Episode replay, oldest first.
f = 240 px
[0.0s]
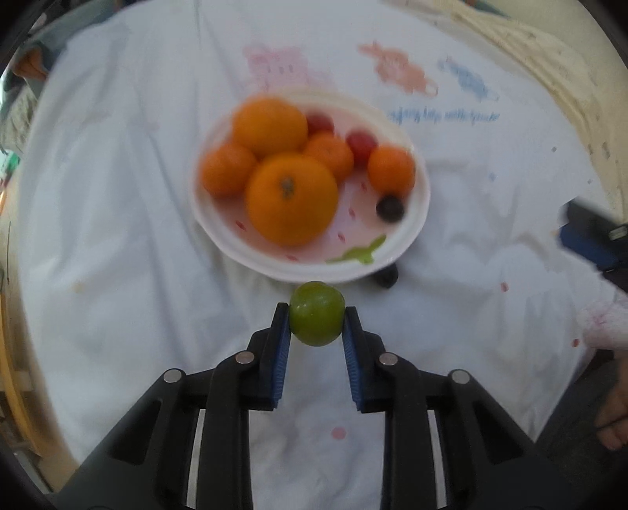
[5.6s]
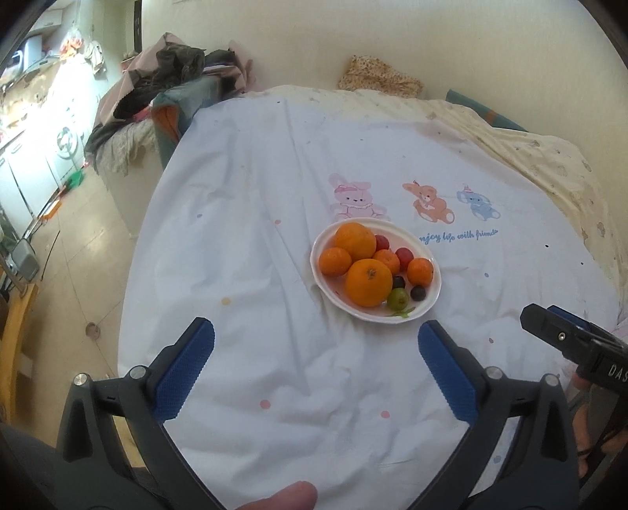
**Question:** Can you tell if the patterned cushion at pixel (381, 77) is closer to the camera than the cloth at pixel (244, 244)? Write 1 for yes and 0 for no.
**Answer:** 0

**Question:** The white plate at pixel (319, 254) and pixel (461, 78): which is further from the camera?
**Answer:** Pixel (461, 78).

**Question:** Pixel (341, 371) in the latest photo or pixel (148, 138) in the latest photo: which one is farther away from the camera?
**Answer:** Pixel (148, 138) in the latest photo.

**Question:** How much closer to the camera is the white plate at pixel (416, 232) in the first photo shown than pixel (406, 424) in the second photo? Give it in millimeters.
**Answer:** 30 mm.

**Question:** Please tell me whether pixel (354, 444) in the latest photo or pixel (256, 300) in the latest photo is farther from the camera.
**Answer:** Pixel (256, 300) in the latest photo.

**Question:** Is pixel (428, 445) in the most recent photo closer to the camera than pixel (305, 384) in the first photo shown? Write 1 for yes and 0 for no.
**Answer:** 0

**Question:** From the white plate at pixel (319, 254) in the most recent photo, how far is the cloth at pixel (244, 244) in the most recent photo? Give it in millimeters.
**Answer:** 109 mm.

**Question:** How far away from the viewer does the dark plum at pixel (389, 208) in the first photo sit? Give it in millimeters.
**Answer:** 182 mm.

